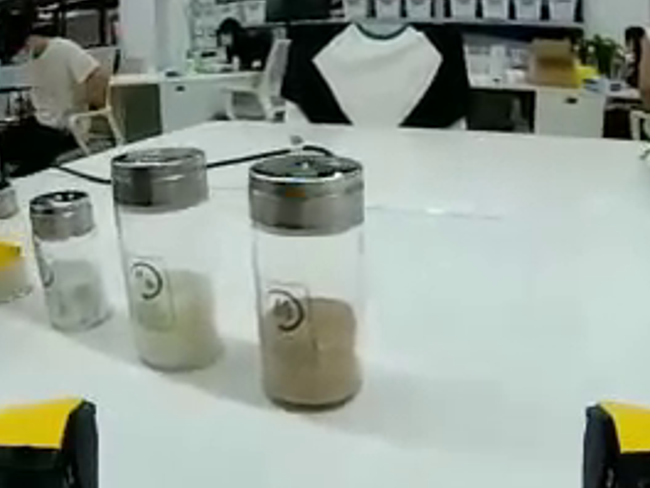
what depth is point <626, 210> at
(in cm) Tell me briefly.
54.3 cm or so.
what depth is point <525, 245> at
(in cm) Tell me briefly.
46.5 cm or so.
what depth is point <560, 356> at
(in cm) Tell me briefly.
29.1 cm or so.
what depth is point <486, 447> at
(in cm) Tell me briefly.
22.6 cm or so.
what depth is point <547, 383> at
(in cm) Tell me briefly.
26.7 cm or so.
